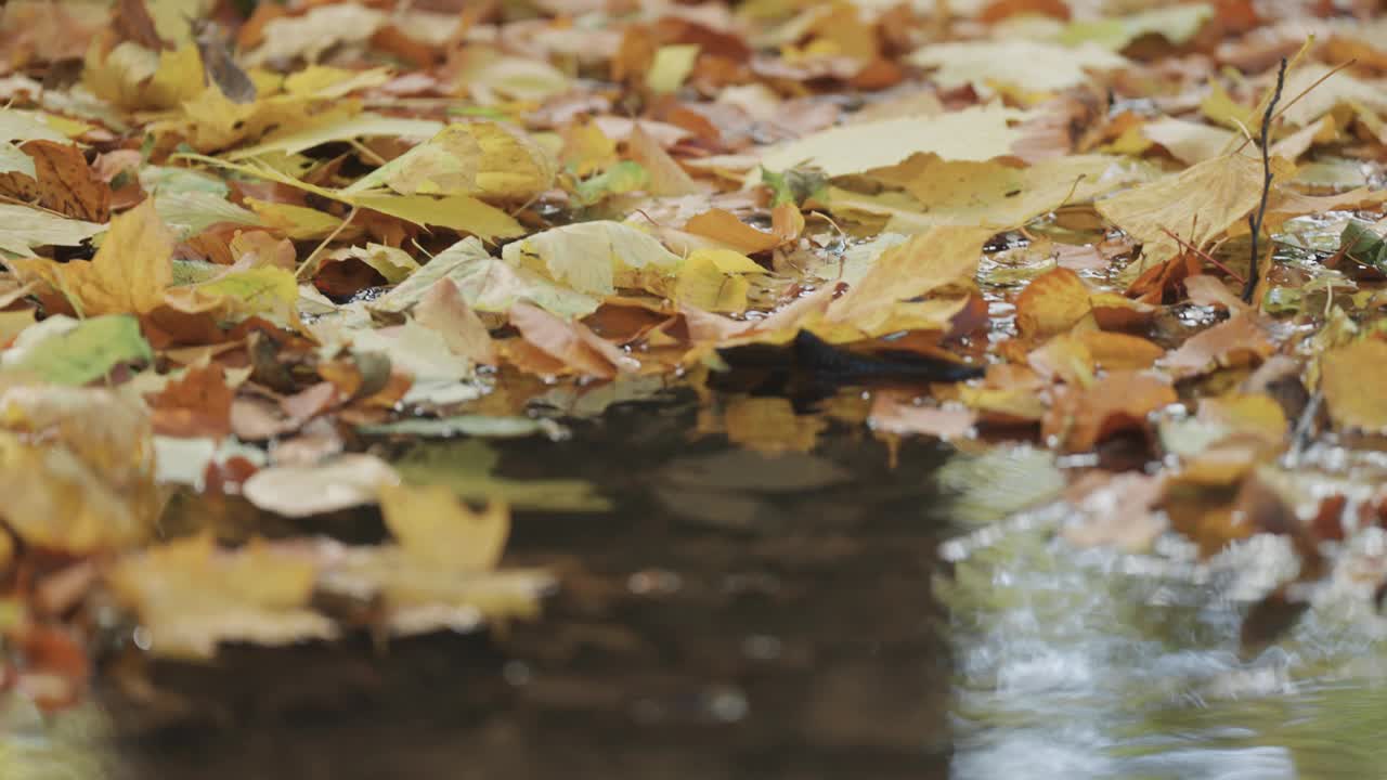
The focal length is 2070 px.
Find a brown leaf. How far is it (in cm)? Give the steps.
Position in the image: (1105, 408)
Edges: (1041, 433), (1169, 385)
Size in pixels = sqrt((1169 - 1041)^2 + (433 - 385)^2) = 137 px
Physical size: about 5.5 cm
Distance from the camera = focal length * physical size / size in pixels = 2070 * 5.5 / 137 = 83.1 cm
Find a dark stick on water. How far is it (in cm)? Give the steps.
Position in the image: (1266, 185)
Edges: (1248, 301), (1282, 57)
Size in pixels = sqrt((1282 - 1248)^2 + (301 - 57)^2) = 246 px
Physical size: about 11.6 cm
Distance from the camera = focal length * physical size / size in pixels = 2070 * 11.6 / 246 = 97.6 cm
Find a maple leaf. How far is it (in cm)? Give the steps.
Position in the image: (1189, 204)
Edges: (1124, 230), (1288, 167)
Size in pixels = sqrt((1288 - 1124)^2 + (230 - 167)^2) = 176 px
Physical size: about 8.6 cm
Distance from the camera = focal length * physical size / size in pixels = 2070 * 8.6 / 176 = 101.1 cm
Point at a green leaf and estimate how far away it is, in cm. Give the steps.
Position in the image: (489, 486)
Edges: (391, 464), (610, 505)
Size in pixels = sqrt((610 - 391)^2 + (505 - 464)^2) = 223 px
Physical size: about 8.8 cm
Distance from the camera = focal length * physical size / size in pixels = 2070 * 8.8 / 223 = 81.7 cm
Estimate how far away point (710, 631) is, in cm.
72.2
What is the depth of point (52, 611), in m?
0.70
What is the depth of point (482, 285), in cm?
97.6
